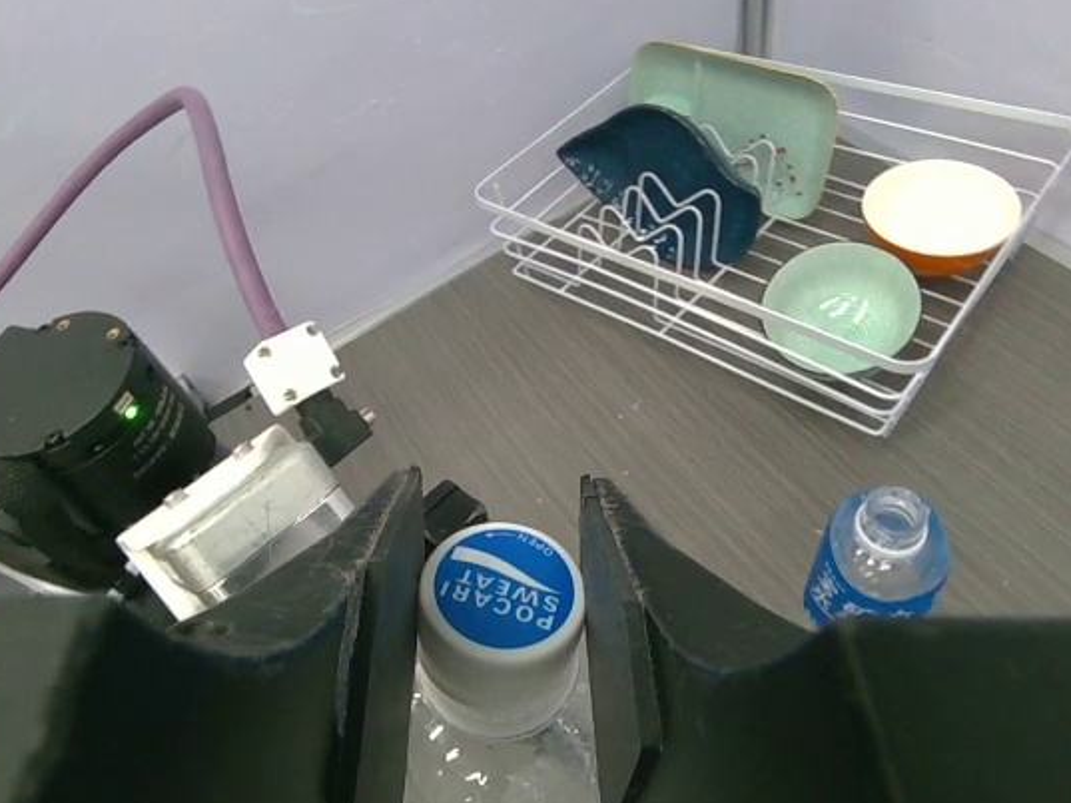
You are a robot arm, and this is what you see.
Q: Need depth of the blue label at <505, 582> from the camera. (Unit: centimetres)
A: It's about 12.9 centimetres away.
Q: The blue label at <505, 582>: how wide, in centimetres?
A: 2.3 centimetres wide.
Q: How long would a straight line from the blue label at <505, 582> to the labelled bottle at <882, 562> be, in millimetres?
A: That's roughly 290 millimetres.
